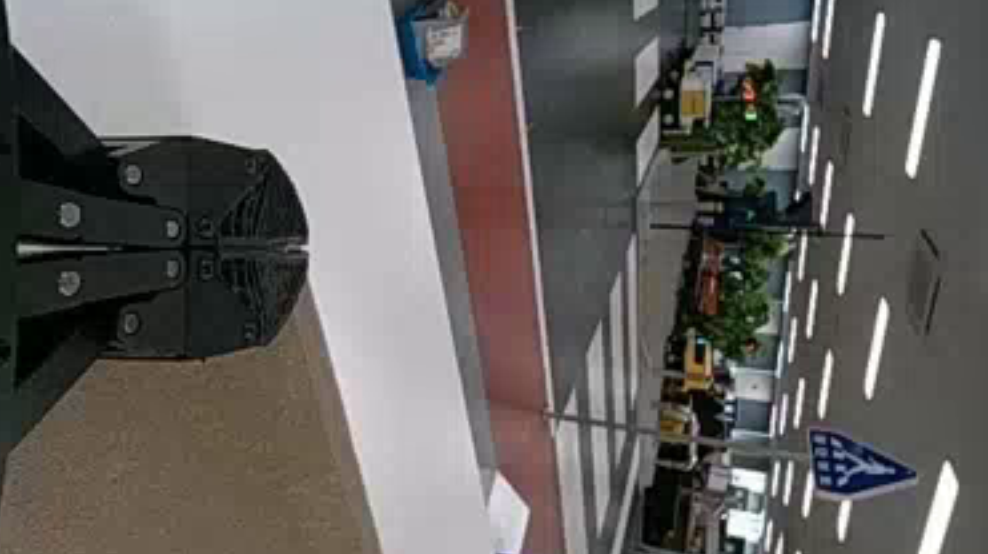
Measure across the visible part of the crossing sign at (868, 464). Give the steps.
Actual size: about 45.8 cm
Edge pixels: (813, 464), (904, 464)
Size in the image = 904 - 813 = 91 px
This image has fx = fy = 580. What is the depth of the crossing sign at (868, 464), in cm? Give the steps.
Depth = focal length * actual size / size in the image = 580 * 45.8 / 91 = 291.9 cm
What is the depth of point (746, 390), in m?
12.899
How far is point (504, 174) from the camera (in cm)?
298.8
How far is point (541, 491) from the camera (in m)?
3.988
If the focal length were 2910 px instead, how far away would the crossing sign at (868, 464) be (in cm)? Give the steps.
Depth = focal length * actual size / size in the image = 2910 * 45.8 / 91 = 1464.6 cm
